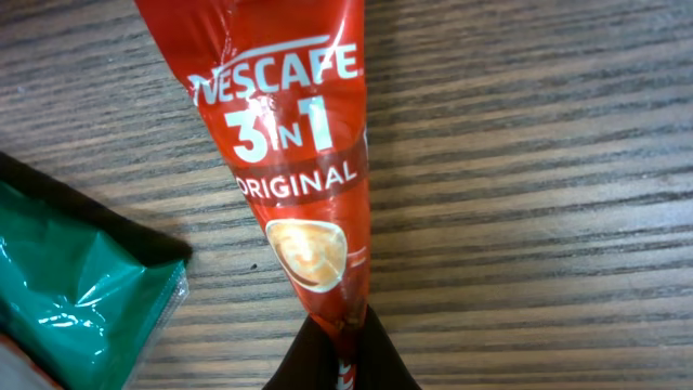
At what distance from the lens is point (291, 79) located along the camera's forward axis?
0.175 feet

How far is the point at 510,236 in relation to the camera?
3.13 inches

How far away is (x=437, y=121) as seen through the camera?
0.07m

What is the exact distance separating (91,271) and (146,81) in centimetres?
4.9

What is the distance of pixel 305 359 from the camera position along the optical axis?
0.213ft

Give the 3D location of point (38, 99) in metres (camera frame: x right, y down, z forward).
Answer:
(-0.066, -0.020, 0.075)

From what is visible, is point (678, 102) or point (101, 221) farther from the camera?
point (101, 221)

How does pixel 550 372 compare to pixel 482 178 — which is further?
pixel 550 372

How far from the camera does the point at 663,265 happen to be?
0.259 ft

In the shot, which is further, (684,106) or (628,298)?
(628,298)

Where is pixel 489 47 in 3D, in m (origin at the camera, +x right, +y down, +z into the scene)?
(0.026, -0.026, 0.062)

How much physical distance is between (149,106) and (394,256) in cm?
6.4

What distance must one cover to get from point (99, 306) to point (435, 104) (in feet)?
0.31

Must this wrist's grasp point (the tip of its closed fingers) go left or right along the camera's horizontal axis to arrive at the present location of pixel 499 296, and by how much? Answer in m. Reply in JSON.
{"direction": "right", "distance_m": 0.040}

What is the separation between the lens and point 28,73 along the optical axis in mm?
73

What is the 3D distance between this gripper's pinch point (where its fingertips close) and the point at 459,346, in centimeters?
3.4

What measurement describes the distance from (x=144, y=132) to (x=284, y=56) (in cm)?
4.3

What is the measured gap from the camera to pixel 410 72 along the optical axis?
6.5cm

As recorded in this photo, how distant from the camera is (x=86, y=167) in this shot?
8.2 centimetres

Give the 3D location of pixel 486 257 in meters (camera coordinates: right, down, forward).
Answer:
(0.034, 0.015, 0.083)

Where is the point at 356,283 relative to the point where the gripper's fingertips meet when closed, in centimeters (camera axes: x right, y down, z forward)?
(0.3, -1.7, -2.3)

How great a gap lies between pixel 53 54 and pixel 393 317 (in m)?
0.10

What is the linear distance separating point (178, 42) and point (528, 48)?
0.193ft

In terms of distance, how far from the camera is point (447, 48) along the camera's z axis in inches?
2.45

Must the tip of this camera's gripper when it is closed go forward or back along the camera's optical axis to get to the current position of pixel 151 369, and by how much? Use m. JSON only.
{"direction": "forward", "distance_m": 0.025}
